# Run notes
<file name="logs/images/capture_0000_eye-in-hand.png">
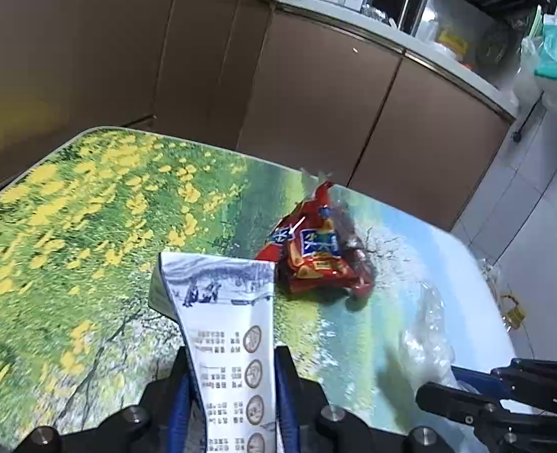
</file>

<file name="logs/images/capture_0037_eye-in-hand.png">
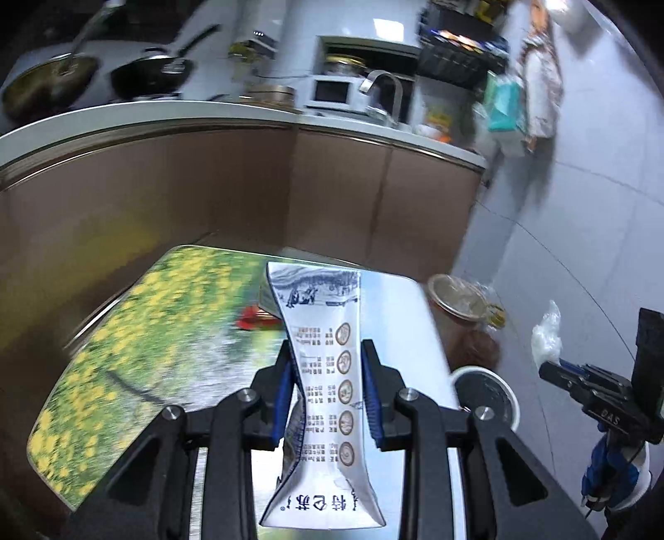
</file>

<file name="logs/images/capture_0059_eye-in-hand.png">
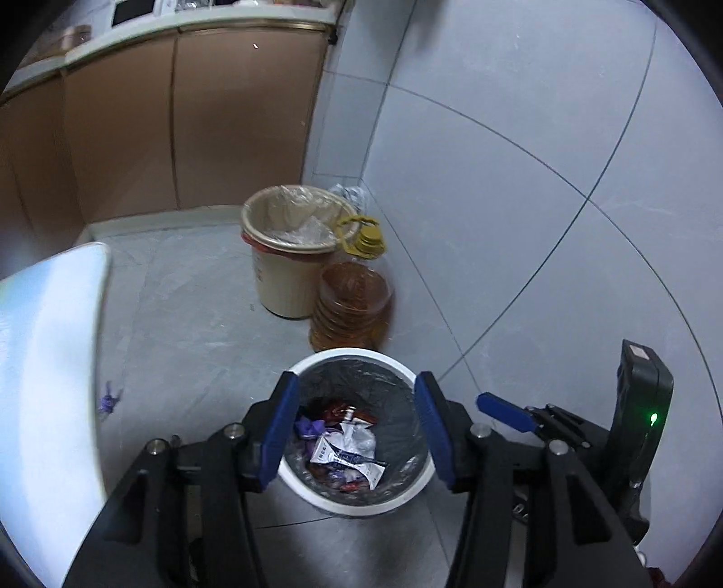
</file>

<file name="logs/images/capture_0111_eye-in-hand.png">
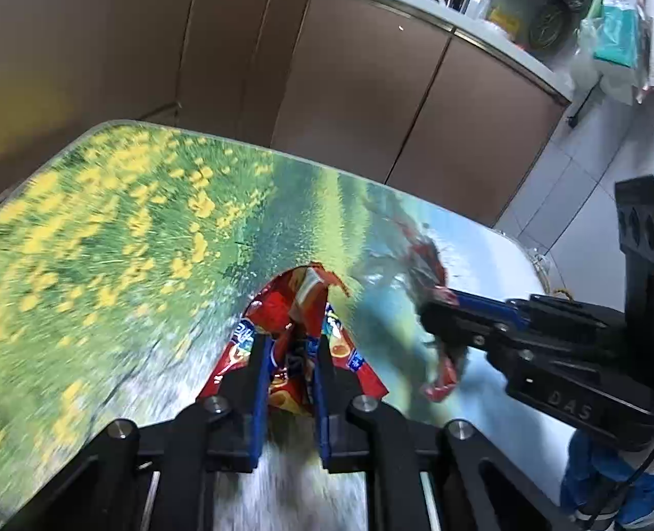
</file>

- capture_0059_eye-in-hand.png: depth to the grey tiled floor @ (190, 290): 72.0 cm.
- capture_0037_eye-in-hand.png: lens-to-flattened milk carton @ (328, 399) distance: 9.9 cm.
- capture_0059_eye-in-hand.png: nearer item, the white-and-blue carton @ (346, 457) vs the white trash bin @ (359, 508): The white trash bin.
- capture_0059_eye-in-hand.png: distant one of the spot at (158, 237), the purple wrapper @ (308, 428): The spot at (158, 237).
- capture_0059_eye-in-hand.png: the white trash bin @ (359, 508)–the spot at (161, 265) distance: 89.1 cm.
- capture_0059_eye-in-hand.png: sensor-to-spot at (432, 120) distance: 41.9 cm.
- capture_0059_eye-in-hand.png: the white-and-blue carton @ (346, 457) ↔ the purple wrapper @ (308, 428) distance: 8.6 cm.
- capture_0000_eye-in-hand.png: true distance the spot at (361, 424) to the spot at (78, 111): 46.1 cm.
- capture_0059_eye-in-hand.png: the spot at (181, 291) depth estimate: 70.8 cm.
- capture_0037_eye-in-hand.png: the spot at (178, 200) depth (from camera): 52.8 cm.
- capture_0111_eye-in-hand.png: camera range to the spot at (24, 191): 17.9 cm.
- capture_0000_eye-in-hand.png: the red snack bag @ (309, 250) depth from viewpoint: 22.0 cm.
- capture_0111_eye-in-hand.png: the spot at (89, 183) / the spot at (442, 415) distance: 33.4 cm.
